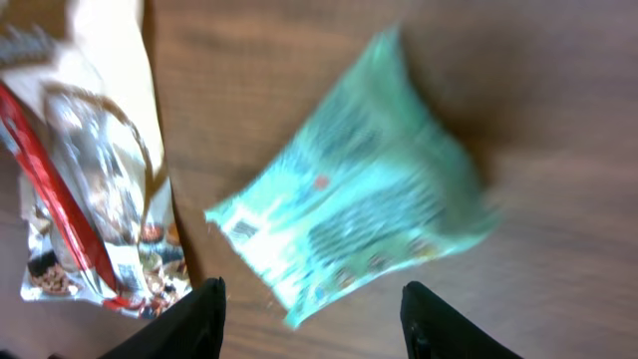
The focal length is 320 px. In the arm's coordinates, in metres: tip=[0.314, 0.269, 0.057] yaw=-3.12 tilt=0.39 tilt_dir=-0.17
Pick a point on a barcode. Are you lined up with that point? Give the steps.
Barcode: pixel (130, 278)
Going straight down, the gripper lands at: (351, 237)
Offset right in the picture ≈ -0.144 m
Offset up in the picture ≈ -0.065 m
Picture right, in the arm's axes = (cos(yaw), sin(yaw)) = (cos(-3.12), sin(-3.12)) = (-1.000, -0.022)
Picture up, in the arm's axes = (-sin(yaw), cos(yaw)) = (0.022, -1.000)
Move = offset right × picture right + offset up × picture up = -0.144 × (-1.000, -0.022) + (-0.065) × (0.022, -1.000) = (0.143, 0.068) m
Goal = tip + move = (0.314, 0.269) + (0.143, 0.068) = (0.457, 0.337) m
Distance to move = √(0.143² + 0.068²) = 0.158 m
Lined up (within 0.02 m)? 0.158 ≥ 0.02, so no
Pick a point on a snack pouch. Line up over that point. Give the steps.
Snack pouch: pixel (78, 99)
Going straight down, the gripper lands at: (351, 237)
Offset right in the picture ≈ -0.152 m
Offset up in the picture ≈ 0.046 m
Picture right, in the arm's axes = (cos(yaw), sin(yaw)) = (cos(-3.12), sin(-3.12)) = (-1.000, -0.022)
Picture up, in the arm's axes = (-sin(yaw), cos(yaw)) = (0.022, -1.000)
Move = offset right × picture right + offset up × picture up = -0.152 × (-1.000, -0.022) + 0.046 × (0.022, -1.000) = (0.153, -0.043) m
Goal = tip + move = (0.314, 0.269) + (0.153, -0.043) = (0.467, 0.226) m
Distance to move = √(0.153² + (-0.043)²) = 0.159 m
Lined up already (within 0.02 m)? 0.159 ≥ 0.02, so no
